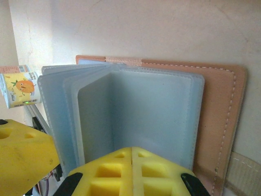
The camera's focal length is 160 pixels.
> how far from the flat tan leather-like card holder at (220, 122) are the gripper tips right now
5.1cm
